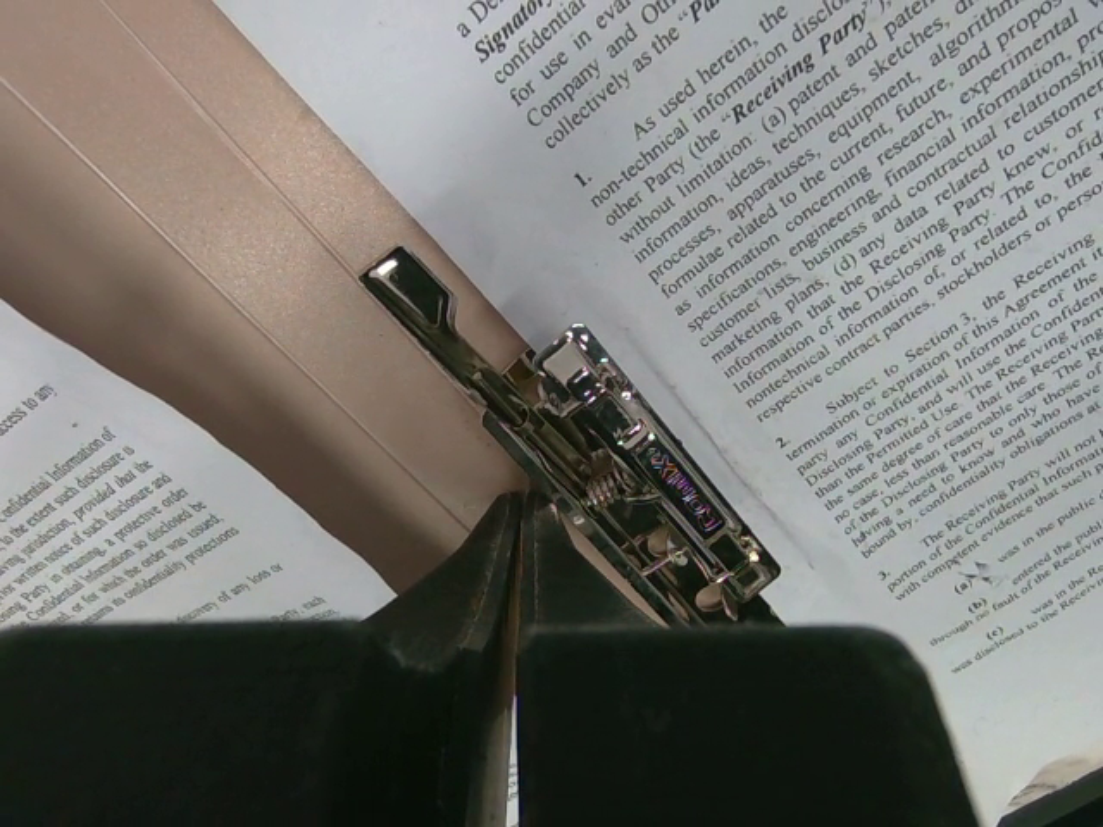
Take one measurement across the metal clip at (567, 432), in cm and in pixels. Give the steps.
Physical size ≈ 2.7 cm
Edges: (525, 468), (628, 381)
Size in the image = √((628 - 525)² + (468 - 381)²) = 135 px
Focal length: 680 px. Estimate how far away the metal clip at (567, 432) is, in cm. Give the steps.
Depth = focal length × physical size / size in the image = 680 × 2.7 / 135 = 13.6 cm
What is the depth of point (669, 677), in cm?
3.1
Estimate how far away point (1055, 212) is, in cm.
12.5
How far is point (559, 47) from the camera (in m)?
0.109
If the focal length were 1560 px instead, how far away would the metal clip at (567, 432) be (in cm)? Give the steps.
Depth = focal length × physical size / size in the image = 1560 × 2.7 / 135 = 31.2 cm
